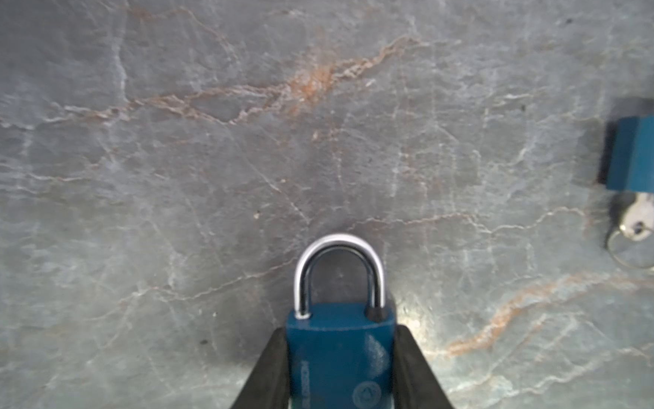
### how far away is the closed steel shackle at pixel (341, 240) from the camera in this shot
Looks like 87 millimeters.

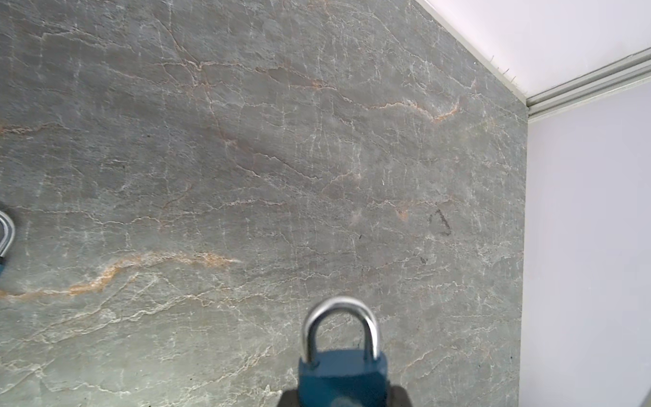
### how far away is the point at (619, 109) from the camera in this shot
Looks like 552 millimeters.

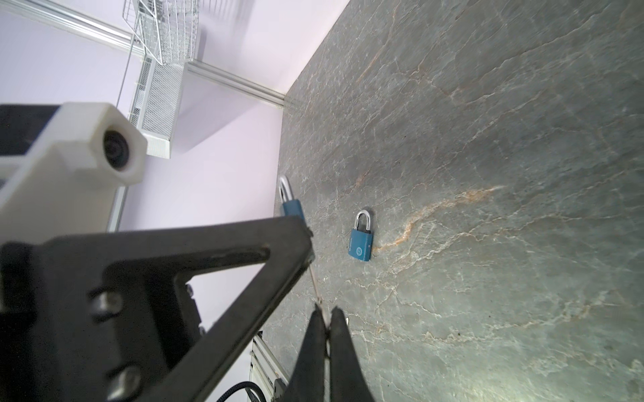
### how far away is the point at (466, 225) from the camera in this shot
Looks like 202 millimeters.

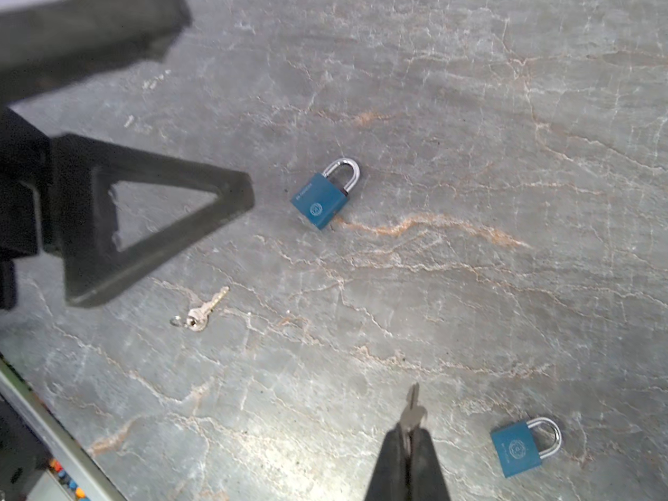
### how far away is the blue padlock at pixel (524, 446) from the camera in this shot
Looks like 201 millimeters.

